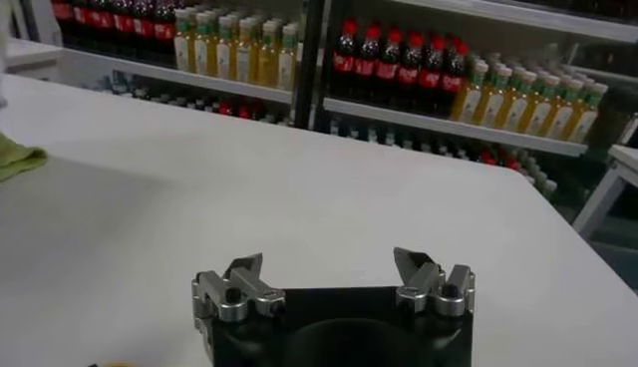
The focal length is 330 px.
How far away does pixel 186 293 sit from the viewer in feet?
0.973

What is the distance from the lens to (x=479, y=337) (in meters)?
0.305

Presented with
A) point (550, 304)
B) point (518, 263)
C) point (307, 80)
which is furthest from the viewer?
point (307, 80)

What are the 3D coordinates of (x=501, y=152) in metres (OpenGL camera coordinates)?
(0.685, 0.135, -1.254)

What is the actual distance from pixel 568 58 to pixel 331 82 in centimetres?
94.3

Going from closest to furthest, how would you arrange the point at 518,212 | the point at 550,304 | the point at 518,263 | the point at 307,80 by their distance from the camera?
the point at 550,304 → the point at 518,263 → the point at 518,212 → the point at 307,80

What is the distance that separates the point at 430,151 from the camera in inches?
50.35

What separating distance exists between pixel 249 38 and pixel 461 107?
2.401ft

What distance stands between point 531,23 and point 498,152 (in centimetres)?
45.8

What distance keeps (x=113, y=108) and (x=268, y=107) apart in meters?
0.776

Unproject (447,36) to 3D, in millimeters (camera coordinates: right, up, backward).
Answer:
(448, 542, -1181)

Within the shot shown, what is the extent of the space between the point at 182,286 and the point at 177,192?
0.514 ft

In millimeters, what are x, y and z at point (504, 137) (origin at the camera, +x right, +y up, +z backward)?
(601, 166, -1083)

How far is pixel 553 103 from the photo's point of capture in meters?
1.043

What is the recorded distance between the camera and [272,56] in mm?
1097

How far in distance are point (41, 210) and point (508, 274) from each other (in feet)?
1.747

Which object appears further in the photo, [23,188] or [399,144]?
[399,144]

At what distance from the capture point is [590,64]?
1.196m

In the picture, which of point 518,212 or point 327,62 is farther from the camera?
point 327,62

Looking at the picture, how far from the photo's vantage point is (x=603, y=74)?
42.19 inches

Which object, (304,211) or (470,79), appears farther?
(470,79)

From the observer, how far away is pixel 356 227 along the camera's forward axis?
1.376 ft

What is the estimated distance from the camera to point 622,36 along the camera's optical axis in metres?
0.946
